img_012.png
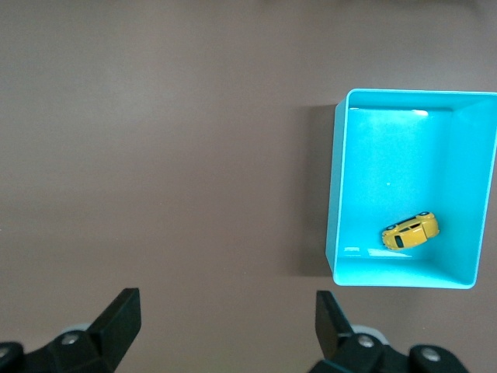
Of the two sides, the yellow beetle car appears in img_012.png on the right.
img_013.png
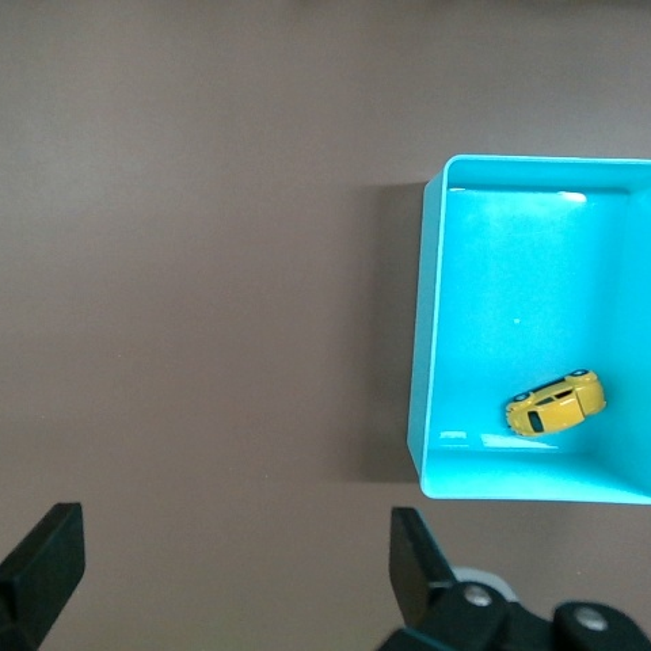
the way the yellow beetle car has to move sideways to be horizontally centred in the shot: left.
